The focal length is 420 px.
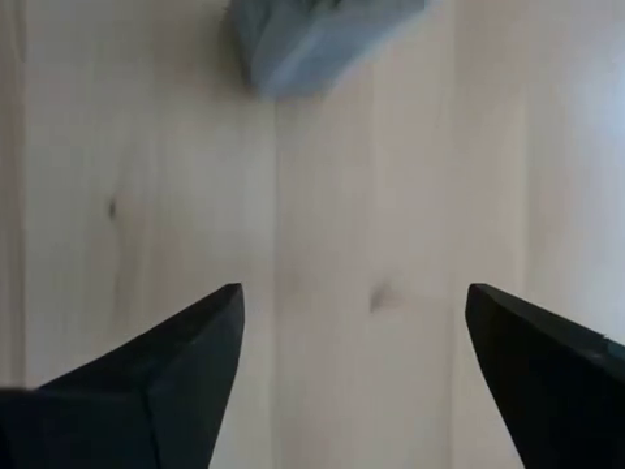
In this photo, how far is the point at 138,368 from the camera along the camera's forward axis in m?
0.063

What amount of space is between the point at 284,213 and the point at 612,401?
144 millimetres

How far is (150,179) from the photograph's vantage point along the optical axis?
172mm

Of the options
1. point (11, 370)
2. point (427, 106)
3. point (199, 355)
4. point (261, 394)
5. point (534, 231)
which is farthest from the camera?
point (534, 231)

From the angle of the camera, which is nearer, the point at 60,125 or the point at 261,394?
the point at 60,125

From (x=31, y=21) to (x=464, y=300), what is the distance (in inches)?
8.84

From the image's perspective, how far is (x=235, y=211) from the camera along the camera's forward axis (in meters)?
0.183

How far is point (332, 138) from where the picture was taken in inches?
7.72

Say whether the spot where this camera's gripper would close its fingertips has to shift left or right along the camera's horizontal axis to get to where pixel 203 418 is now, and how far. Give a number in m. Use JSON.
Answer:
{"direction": "left", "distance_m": 0.033}

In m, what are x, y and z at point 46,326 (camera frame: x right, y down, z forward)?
(-0.101, 0.035, 0.161)

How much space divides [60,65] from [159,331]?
0.136m

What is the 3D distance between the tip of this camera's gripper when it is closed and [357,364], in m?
0.102

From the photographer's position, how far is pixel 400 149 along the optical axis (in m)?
0.207

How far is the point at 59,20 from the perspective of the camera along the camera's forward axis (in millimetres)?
161

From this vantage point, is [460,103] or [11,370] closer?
[11,370]

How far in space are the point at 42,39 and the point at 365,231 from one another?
0.151 meters

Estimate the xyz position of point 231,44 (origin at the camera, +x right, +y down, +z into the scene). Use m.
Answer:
(-0.035, -0.081, 0.181)

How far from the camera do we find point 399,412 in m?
0.209

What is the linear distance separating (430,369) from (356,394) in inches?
1.65

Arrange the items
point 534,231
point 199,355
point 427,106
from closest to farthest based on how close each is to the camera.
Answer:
point 199,355
point 427,106
point 534,231

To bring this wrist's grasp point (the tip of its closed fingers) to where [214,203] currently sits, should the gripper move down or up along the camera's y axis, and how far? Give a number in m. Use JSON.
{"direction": "up", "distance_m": 0.032}

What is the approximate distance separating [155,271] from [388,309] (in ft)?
0.355

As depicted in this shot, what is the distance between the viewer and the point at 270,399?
0.188m

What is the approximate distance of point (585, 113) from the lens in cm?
24.6

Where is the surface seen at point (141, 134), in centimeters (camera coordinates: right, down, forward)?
(-6.8, -4.0, 17.1)

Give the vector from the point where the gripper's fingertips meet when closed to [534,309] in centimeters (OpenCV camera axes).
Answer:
(3.5, -0.3, -1.9)

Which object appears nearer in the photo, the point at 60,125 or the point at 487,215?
the point at 60,125
